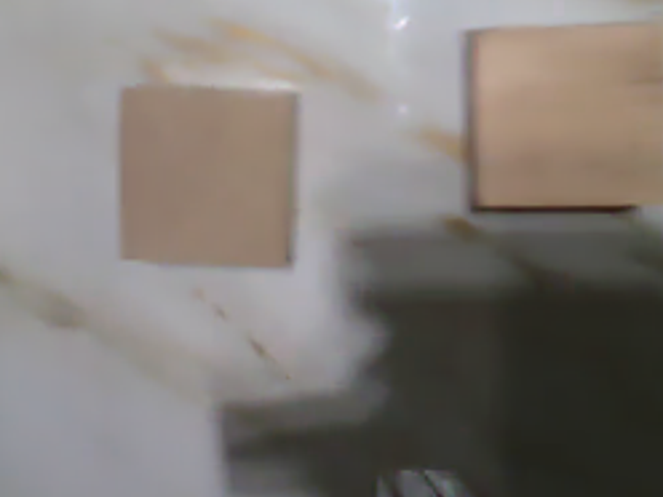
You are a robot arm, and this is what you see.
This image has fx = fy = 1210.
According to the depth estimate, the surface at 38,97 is 38.4 cm from the camera.
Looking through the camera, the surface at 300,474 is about 39.9 cm away.
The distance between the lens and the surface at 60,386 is 39.8 cm.
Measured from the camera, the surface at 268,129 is 33.3 cm away.
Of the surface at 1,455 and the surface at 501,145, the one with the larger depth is the surface at 1,455.
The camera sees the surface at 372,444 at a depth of 39.7 cm.
